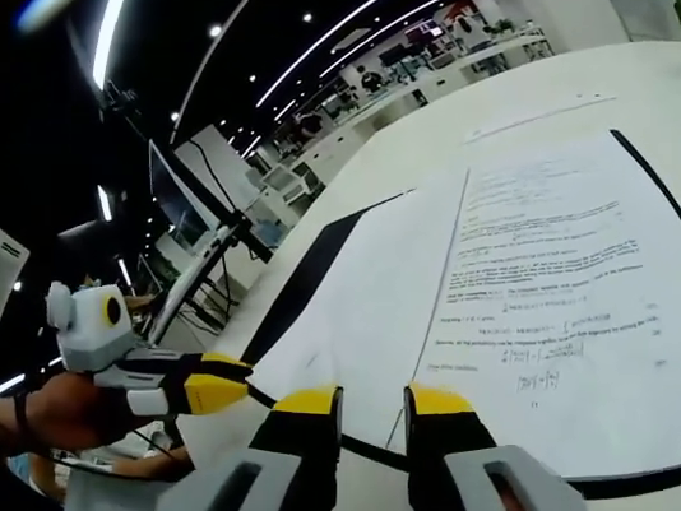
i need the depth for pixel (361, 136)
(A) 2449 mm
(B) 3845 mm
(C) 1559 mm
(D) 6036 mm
A
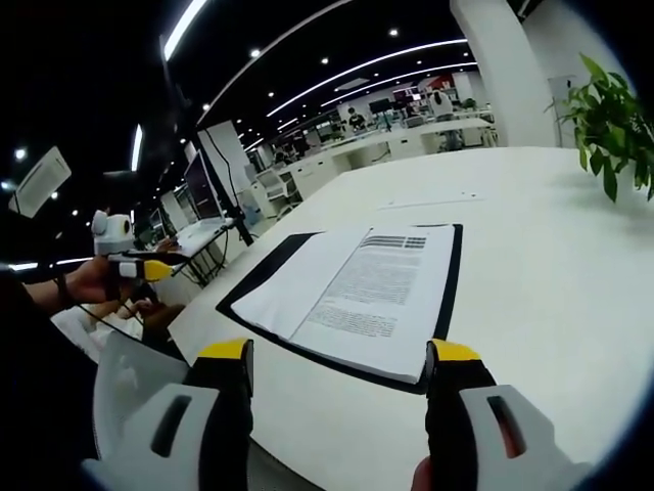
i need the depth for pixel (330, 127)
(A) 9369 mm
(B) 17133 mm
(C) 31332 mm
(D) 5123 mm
D
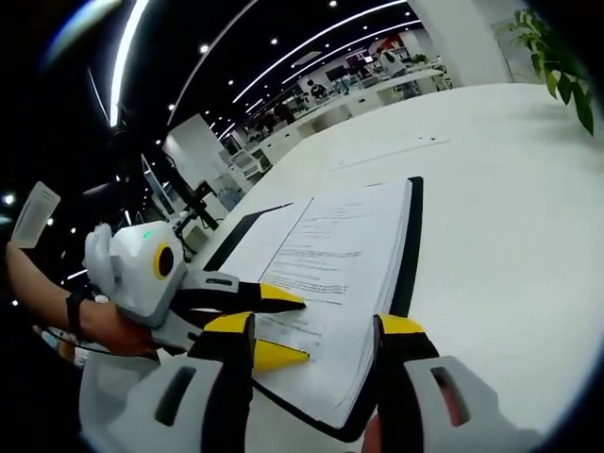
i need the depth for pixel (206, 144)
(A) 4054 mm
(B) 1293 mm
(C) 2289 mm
A
